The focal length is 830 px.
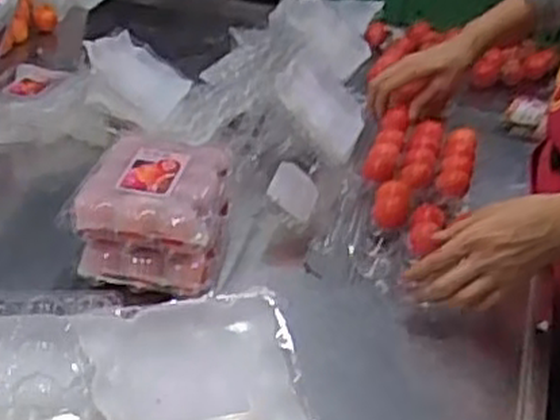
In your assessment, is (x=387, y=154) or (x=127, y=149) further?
(x=387, y=154)

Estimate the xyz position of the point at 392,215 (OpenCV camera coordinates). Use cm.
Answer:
(12.9, 0.9, 101.6)

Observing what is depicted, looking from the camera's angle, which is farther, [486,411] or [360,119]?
[360,119]

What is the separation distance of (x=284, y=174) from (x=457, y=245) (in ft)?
0.836

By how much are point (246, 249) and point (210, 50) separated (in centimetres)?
56.8

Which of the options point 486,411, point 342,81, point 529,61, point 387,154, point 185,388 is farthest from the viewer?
point 529,61

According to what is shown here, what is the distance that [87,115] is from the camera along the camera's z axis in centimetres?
110.7

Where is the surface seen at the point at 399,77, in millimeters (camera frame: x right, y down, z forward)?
(158, -177, 1217)

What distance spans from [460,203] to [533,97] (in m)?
0.405

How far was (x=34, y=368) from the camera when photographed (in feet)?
2.304

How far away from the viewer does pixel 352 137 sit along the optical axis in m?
1.186

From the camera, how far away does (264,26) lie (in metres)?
1.527

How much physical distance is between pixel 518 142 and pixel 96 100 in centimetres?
61.1

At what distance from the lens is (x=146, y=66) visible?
1.190 m

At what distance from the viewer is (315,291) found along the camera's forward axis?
935mm

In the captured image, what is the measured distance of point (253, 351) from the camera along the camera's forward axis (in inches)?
29.48

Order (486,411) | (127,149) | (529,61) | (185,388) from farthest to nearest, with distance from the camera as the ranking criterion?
1. (529,61)
2. (127,149)
3. (486,411)
4. (185,388)

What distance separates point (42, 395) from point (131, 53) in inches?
24.81

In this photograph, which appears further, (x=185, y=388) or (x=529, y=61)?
(x=529, y=61)

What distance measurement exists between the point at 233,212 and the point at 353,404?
11.66 inches

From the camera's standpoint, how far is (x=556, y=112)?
956mm

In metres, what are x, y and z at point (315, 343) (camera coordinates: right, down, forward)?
(0.036, 0.138, 0.864)

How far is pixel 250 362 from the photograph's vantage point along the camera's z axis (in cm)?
74.2
